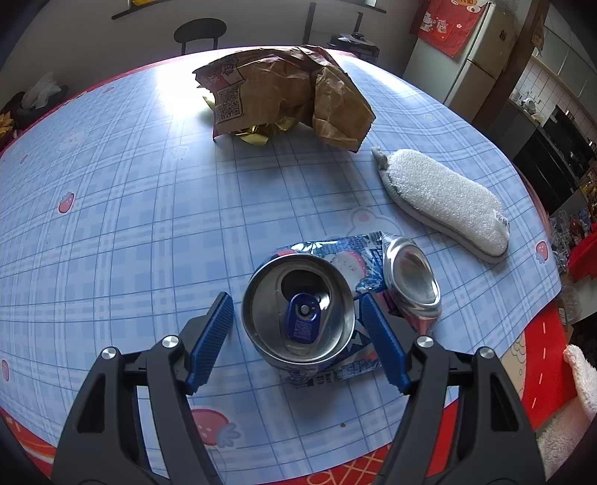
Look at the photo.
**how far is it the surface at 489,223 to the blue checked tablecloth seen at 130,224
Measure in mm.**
306

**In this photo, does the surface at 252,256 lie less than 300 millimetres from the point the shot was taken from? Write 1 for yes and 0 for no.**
1

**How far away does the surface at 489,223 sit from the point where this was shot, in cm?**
16.2

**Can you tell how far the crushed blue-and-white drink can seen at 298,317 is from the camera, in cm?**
9.4

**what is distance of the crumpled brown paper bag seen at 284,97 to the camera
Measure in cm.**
16.1

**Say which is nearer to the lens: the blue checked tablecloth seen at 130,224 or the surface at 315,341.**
surface at 315,341

